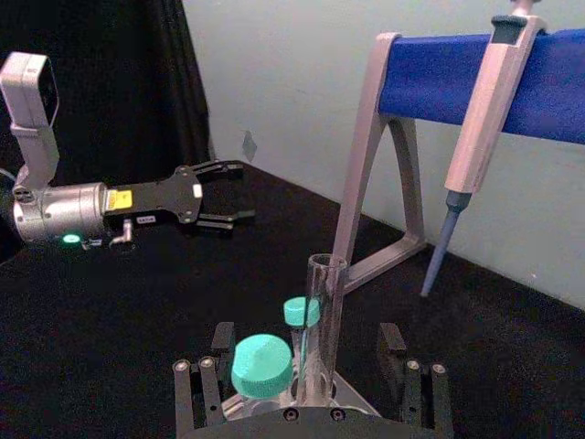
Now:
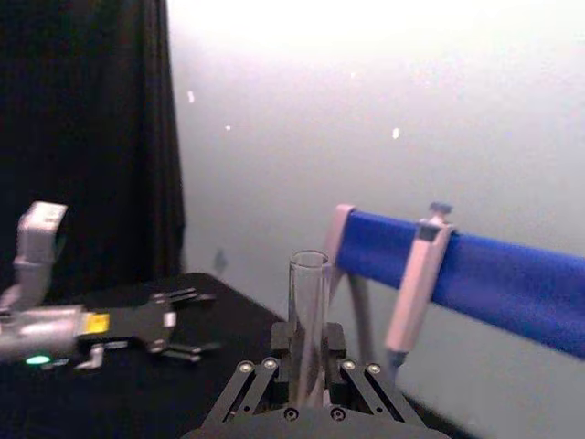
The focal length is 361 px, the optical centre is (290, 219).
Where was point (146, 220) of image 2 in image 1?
[166, 112]
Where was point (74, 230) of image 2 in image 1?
[95, 129]
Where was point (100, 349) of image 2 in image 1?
[129, 225]
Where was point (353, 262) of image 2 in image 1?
[396, 103]
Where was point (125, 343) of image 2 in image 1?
[153, 217]
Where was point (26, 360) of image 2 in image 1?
[61, 240]
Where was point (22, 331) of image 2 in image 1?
[45, 210]
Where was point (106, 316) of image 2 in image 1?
[130, 192]
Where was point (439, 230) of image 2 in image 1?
[523, 24]
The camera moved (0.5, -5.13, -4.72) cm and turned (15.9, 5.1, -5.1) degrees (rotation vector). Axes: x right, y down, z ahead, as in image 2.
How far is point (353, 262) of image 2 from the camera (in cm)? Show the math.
In image 1: (396, 103)
Lens distortion: small
With the camera's turn undone = (396, 103) rotated by (-15.9, -5.1, 5.1) degrees = (363, 216)
Parallax in y = 216 - 262 = -46 px
Pixels from centre = 216 - 219 = -3 px
Depth = (focal length * move down - pixels from centre * move ahead) / parallax = (361 * (-5.13) - (-3) * (-4.72)) / (-46) = (-1851.93 - 14.16) / (-46) = -1866.09 / (-46) = 40.6 cm
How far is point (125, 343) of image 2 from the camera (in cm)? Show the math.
In image 1: (153, 217)
Lens distortion: small
With the camera's turn undone = (153, 217) rotated by (-15.9, -5.1, 5.1) degrees = (105, 307)
Parallax in y = 307 - 343 = -36 px
Pixels from centre = 307 - 219 = 88 px
Depth = (focal length * move down - pixels from centre * move ahead) / parallax = (361 * (-5.13) - 88 * (-4.72)) / (-36) = (-1851.93 - (-415.36)) / (-36) = -1436.57 / (-36) = 39.9 cm
